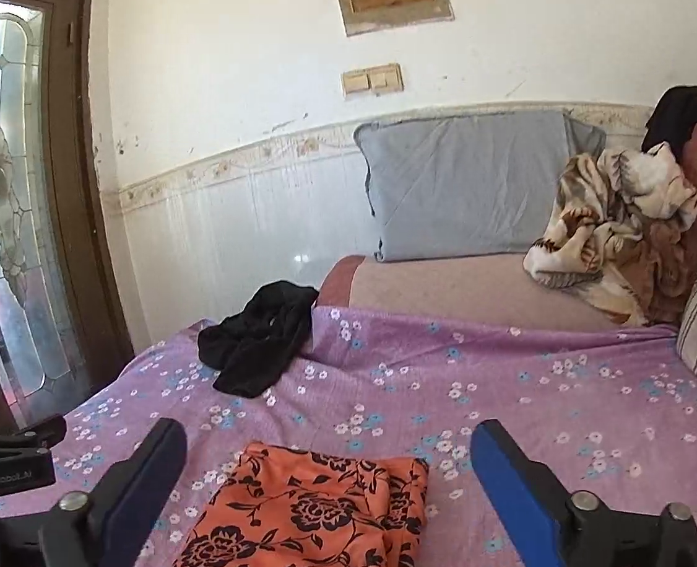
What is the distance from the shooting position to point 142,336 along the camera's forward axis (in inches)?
53.16

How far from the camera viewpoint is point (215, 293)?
1.258 m

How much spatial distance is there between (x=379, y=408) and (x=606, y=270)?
1.886ft

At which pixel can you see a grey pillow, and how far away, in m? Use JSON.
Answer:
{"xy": [467, 184], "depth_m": 0.879}

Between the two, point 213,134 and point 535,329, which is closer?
point 535,329

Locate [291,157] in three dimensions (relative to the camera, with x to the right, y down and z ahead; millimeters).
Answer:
(-165, -374, 1079)

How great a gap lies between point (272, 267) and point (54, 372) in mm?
823

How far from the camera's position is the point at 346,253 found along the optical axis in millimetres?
1097

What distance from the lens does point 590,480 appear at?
361 millimetres

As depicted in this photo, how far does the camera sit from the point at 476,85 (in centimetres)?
92.4

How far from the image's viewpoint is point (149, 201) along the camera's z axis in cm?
123.5

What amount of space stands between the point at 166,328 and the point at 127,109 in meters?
0.883

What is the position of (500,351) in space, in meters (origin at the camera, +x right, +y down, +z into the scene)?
(0.305, 0.131, 0.711)

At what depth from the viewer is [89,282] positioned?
3.732ft

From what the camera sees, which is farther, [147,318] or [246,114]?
[147,318]

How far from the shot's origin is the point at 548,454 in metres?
0.436

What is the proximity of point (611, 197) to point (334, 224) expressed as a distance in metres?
0.755

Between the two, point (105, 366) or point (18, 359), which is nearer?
point (18, 359)
